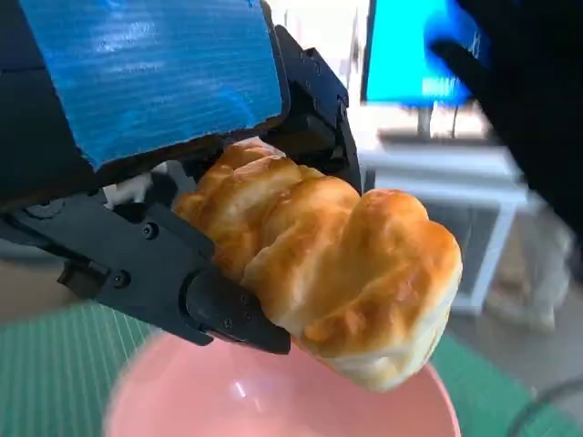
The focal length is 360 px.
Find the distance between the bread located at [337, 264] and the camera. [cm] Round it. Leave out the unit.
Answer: 11
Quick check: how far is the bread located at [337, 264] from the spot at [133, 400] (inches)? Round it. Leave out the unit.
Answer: 6
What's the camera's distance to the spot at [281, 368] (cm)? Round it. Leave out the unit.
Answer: 27
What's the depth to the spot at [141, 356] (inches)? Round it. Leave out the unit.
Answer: 8
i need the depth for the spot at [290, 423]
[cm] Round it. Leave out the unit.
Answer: 26
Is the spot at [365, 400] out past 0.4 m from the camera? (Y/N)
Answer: N.
